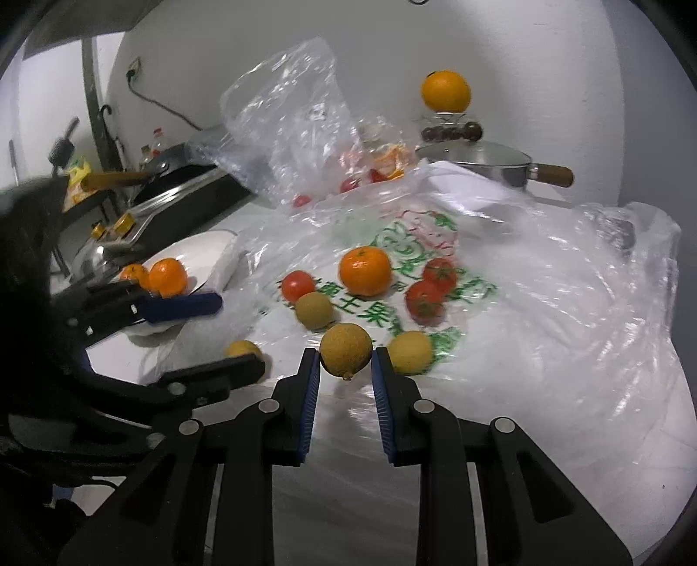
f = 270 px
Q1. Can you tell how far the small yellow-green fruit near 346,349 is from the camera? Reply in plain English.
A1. The small yellow-green fruit near 346,349 sits 116 mm from the camera.

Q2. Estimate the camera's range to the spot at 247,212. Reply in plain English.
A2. Seen from the camera, the spot at 247,212 lies at a depth of 457 mm.

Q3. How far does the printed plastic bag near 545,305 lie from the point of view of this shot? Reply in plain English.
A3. From the viewpoint of this photo, the printed plastic bag near 545,305 is 151 mm away.

